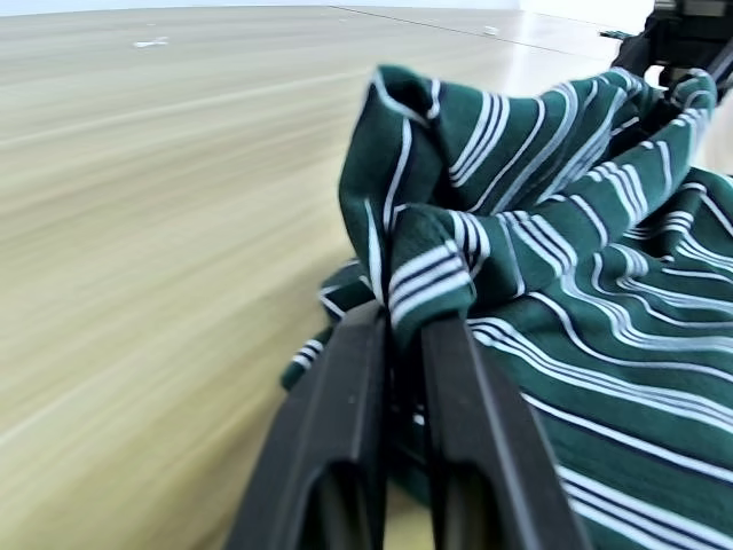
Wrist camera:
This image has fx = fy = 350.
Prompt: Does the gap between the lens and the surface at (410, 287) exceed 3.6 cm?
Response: Yes.

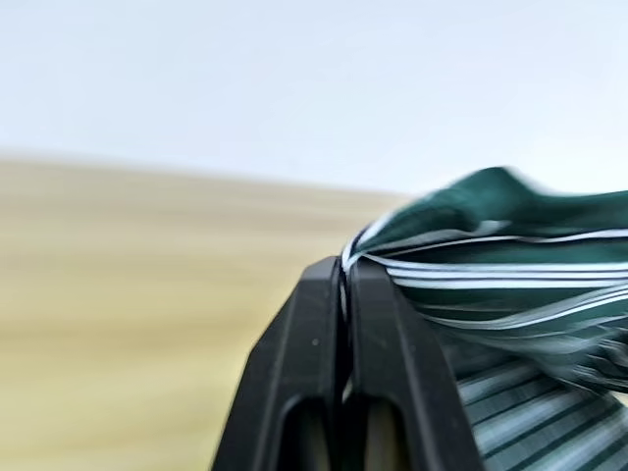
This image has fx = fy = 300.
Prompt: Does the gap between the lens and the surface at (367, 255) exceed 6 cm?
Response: Yes.

